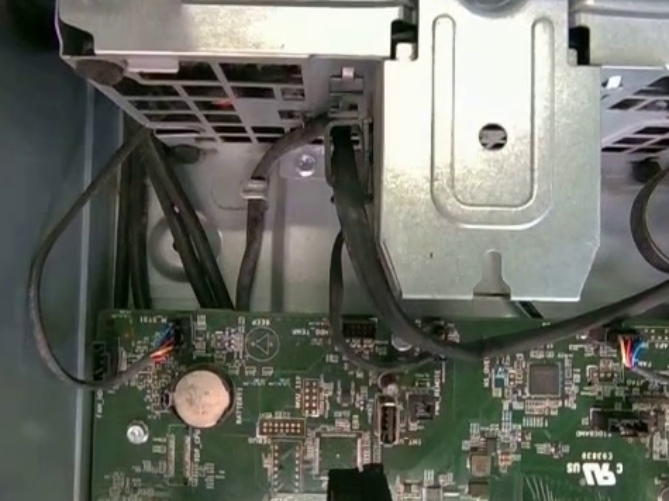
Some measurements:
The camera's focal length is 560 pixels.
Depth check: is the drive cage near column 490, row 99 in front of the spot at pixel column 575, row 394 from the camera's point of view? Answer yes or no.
yes
